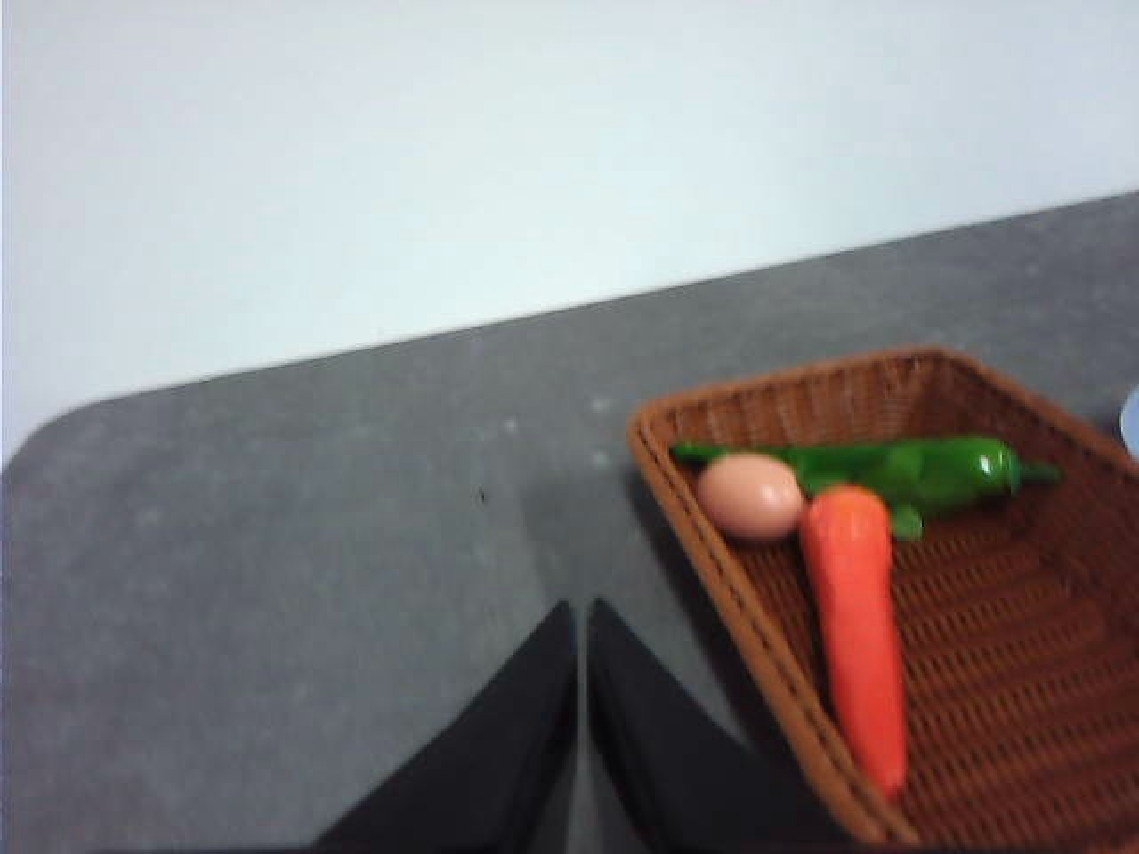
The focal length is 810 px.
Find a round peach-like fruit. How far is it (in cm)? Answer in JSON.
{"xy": [751, 495], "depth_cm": 40.0}
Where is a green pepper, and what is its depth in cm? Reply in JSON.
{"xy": [908, 470], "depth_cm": 40.0}
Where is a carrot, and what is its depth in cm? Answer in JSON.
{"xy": [856, 623], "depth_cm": 32.1}
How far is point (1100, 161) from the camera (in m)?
0.84
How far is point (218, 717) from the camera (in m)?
0.38
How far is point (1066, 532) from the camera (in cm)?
37.0
